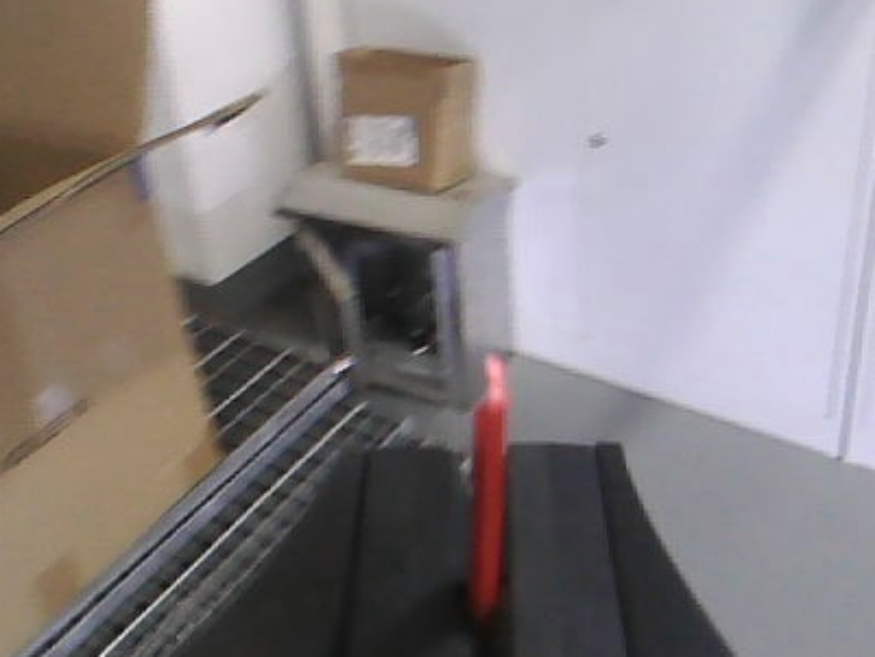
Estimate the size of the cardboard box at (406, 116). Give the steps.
Real span ≈ 20.6 cm
Edge pixels: (406, 53), (406, 188)
Span in the image = 188 - 53 = 135 px
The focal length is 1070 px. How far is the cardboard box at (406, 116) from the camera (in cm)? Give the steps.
Depth = focal length * real span / span in the image = 1070 * 20.6 / 135 = 163.3 cm
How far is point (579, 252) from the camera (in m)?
1.72
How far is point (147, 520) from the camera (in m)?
1.27
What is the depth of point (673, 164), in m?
1.54
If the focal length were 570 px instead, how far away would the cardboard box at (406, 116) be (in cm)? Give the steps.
Depth = focal length * real span / span in the image = 570 * 20.6 / 135 = 87.0 cm
